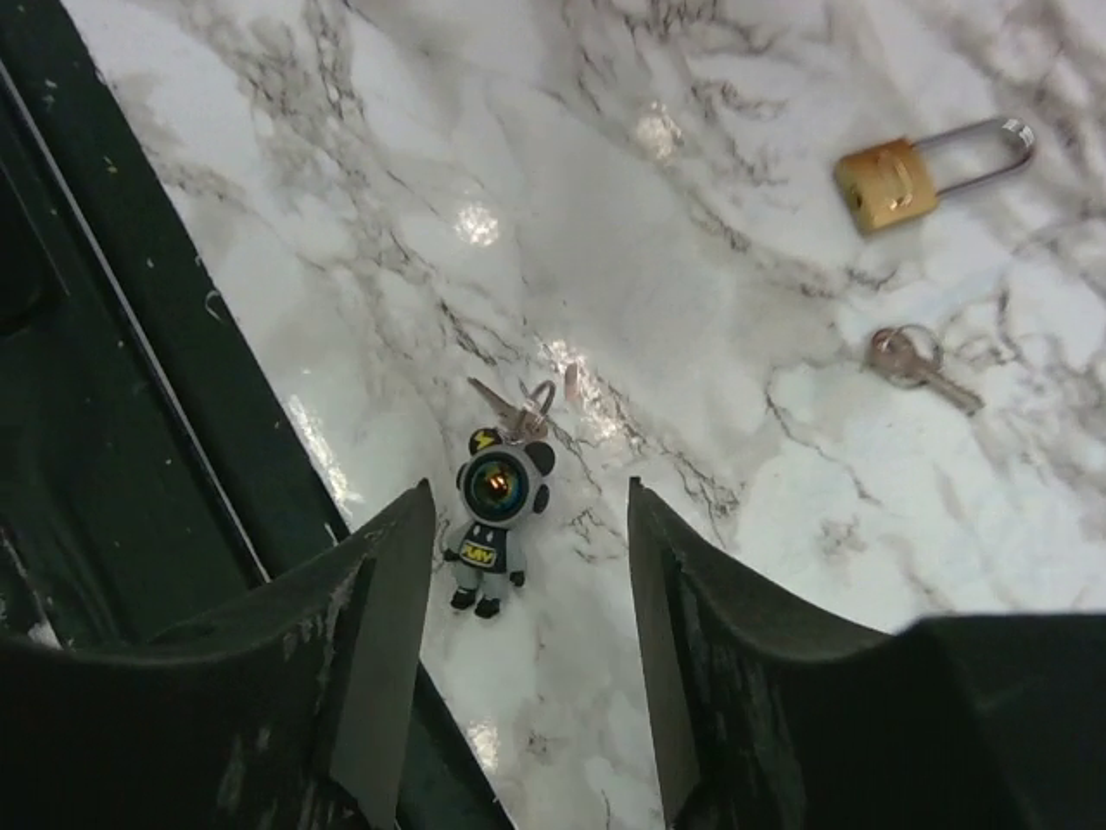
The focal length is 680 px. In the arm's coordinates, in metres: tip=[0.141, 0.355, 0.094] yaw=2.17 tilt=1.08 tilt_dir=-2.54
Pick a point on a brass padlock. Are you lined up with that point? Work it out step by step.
Brass padlock: pixel (885, 182)
Going straight down, the gripper lands at: (541, 528)
Offset right in the picture ≈ 0.125 m
Offset up in the picture ≈ 0.119 m
Picture right, in the arm's axes = (cos(yaw), sin(yaw)) = (cos(2.17), sin(2.17)) = (-0.564, 0.826)
Picture up, in the arm's axes = (-sin(yaw), cos(yaw)) = (-0.826, -0.564)
Move = offset right · picture right + offset up · picture up = 0.125 · (-0.564, 0.826) + 0.119 · (-0.826, -0.564) = (-0.169, 0.036) m
Target = tip + move = (0.141, 0.355) + (-0.169, 0.036) = (-0.028, 0.391) m
Distance to move = √((-0.169)² + 0.036²) = 0.173 m
Lined up (within 0.02 m)? 0.173 ≥ 0.02, so no
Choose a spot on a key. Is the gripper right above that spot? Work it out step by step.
Key: pixel (892, 355)
Going straight down, the gripper lands at: (541, 528)
Offset right in the picture ≈ 0.124 m
Offset up in the picture ≈ 0.058 m
Picture right, in the arm's axes = (cos(yaw), sin(yaw)) = (cos(2.17), sin(2.17)) = (-0.564, 0.826)
Picture up, in the arm's axes = (-sin(yaw), cos(yaw)) = (-0.826, -0.564)
Move = offset right · picture right + offset up · picture up = 0.124 · (-0.564, 0.826) + 0.058 · (-0.826, -0.564) = (-0.118, 0.070) m
Target = tip + move = (0.141, 0.355) + (-0.118, 0.070) = (0.023, 0.425) m
Distance to move = √((-0.118)² + 0.070²) = 0.137 m
Lined up (within 0.02 m)? 0.137 ≥ 0.02, so no
